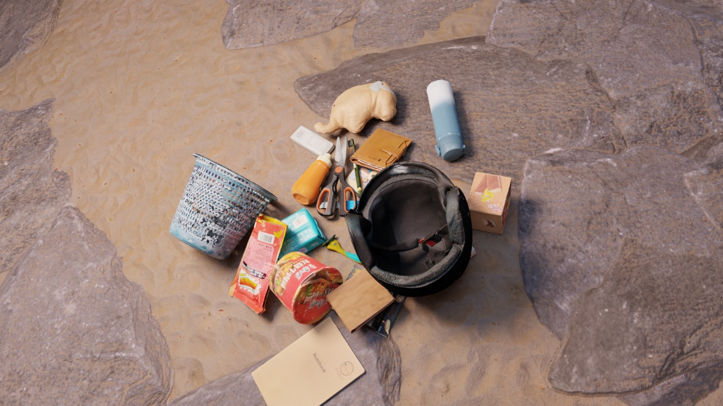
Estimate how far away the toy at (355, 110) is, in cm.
135.8
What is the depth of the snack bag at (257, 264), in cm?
117.5
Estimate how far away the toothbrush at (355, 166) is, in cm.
128.3
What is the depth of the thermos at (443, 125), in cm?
127.9
